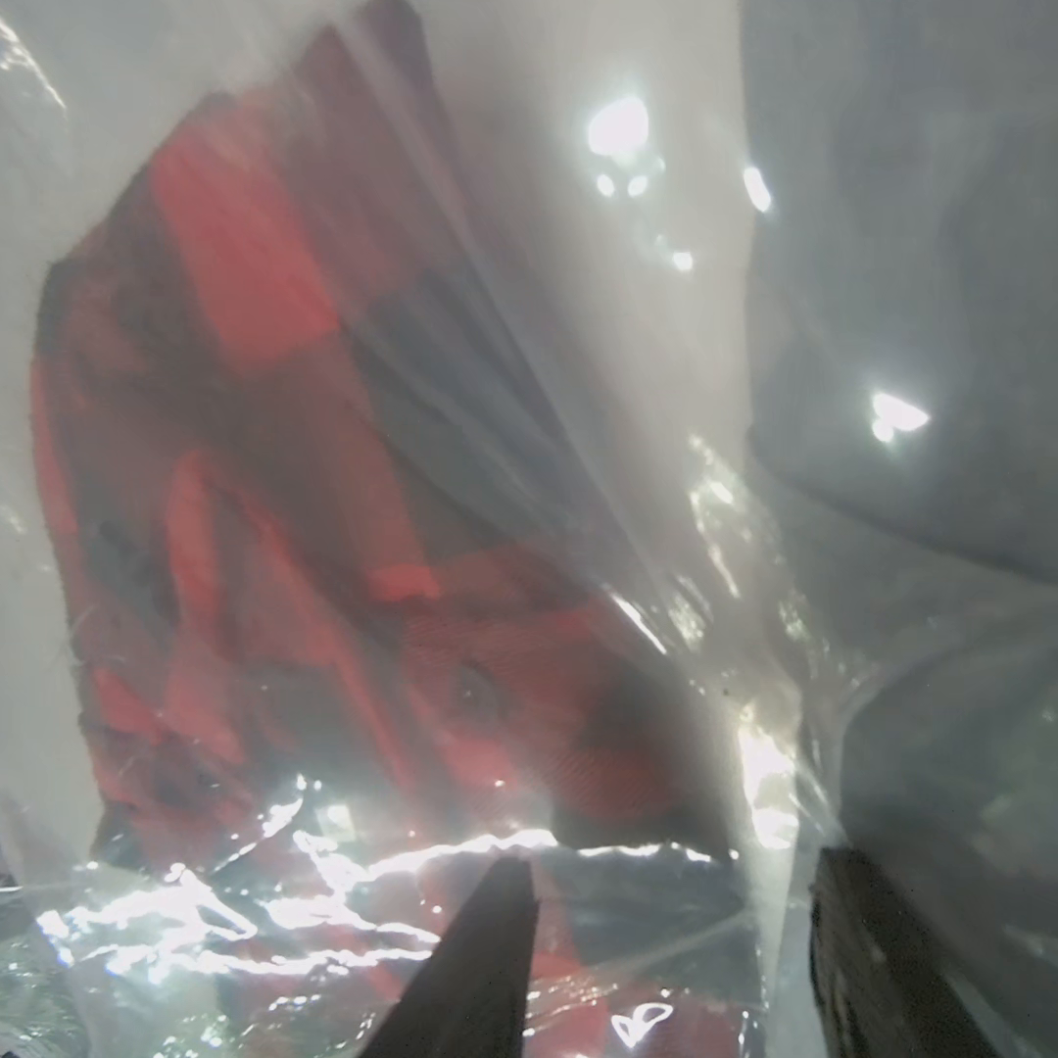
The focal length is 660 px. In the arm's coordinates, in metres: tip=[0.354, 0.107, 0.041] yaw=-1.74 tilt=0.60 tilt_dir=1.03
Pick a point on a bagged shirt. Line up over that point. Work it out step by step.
Bagged shirt: pixel (277, 403)
Spot straight below the gripper: (662, 774)
Error right in the picture: about -0.074 m
Error up in the picture: about 0.055 m
Picture right, in the arm's axes = (cos(yaw), sin(yaw)) = (cos(-1.74), sin(-1.74)) = (-0.168, -0.986)
Picture up, in the arm's axes = (-sin(yaw), cos(yaw)) = (0.986, -0.168)
Move = error right * picture right + error up * picture up = -0.074 * (-0.168, -0.986) + 0.055 * (0.986, -0.168) = (0.067, 0.064) m
New position = tip + move = (0.354, 0.107) + (0.067, 0.064) = (0.421, 0.171) m
Length of the move = sqrt(0.067^2 + 0.064^2) = 0.093 m
Lined up before moving (within 0.02 m)? 0.093 >= 0.02, so no
